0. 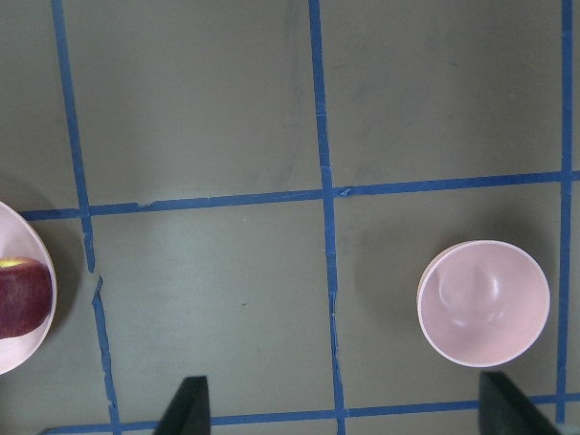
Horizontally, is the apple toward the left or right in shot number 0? left
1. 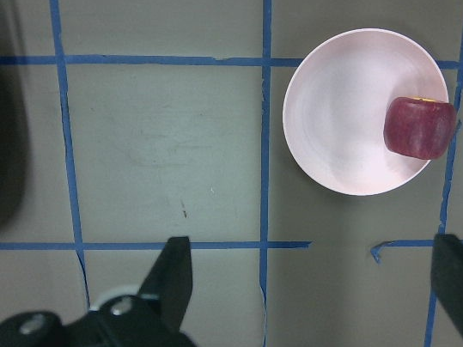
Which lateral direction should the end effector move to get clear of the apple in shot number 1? left
